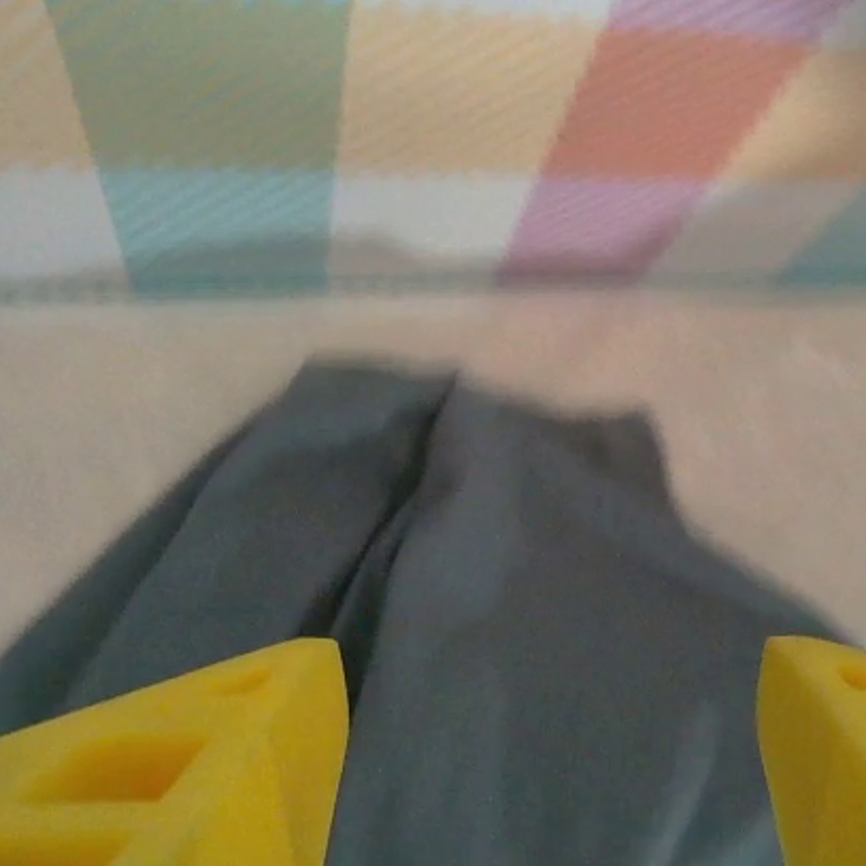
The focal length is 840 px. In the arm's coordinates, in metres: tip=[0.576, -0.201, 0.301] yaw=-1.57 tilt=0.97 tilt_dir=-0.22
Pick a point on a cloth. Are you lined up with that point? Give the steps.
Cloth: at (550, 650)
Going straight down, the gripper lands at: (342, 768)
Error right in the picture ≈ 0.080 m
Error up in the picture ≈ 0.046 m
Picture right, in the arm's axes = (cos(yaw), sin(yaw)) = (cos(-1.57), sin(-1.57)) = (0.001, -1.000)
Picture up, in the arm's axes = (-sin(yaw), cos(yaw)) = (1.000, 0.001)
Move = error right × picture right + error up × picture up = 0.080 × (0.001, -1.000) + 0.046 × (1.000, 0.001) = (0.046, -0.080) m
Target = tip + move = (0.576, -0.201) + (0.046, -0.080) = (0.622, -0.281) m
Distance to move = √(0.046² + (-0.080)²) = 0.092 m
Lined up (within 0.02 m)? 0.092 ≥ 0.02, so no
